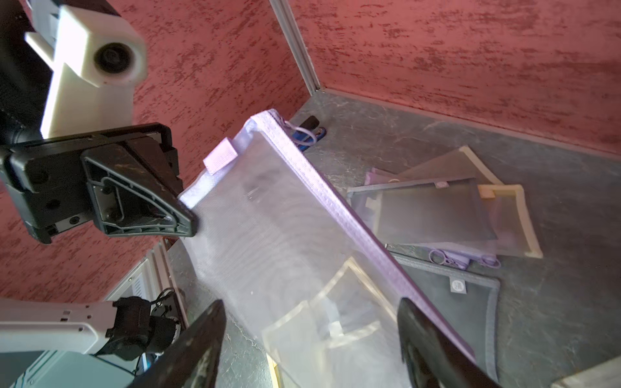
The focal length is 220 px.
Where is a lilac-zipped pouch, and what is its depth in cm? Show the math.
Position in the image: (302, 274)
Endpoints: (248, 331), (370, 232)
Apparent span = sqrt((370 - 248)**2 + (331 - 232)**2) = 157 px
True span ~ 10.7 cm
Distance from the camera = focal length * true span / apparent span = 220 * 10.7 / 157 = 15.0 cm
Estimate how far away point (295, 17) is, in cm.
65.8
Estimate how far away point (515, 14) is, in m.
0.316
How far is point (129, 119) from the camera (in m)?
0.176
